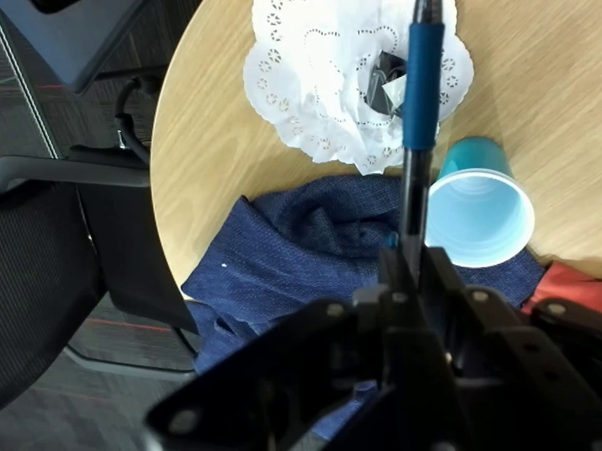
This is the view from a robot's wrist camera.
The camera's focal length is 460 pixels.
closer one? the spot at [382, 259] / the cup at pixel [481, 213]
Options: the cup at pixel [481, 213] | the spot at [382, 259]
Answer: the spot at [382, 259]
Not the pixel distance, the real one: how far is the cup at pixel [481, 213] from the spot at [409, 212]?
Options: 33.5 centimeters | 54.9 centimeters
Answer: 33.5 centimeters
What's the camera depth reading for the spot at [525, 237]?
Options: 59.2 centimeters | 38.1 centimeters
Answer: 38.1 centimeters
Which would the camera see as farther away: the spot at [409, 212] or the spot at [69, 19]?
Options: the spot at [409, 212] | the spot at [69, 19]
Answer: the spot at [69, 19]
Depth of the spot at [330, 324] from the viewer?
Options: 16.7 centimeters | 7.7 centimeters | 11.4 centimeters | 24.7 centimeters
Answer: 11.4 centimeters
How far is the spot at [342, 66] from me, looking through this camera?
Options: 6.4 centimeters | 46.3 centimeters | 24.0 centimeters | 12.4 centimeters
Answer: 46.3 centimeters
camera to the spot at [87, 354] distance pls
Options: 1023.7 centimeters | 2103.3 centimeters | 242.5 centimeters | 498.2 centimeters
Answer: 242.5 centimeters
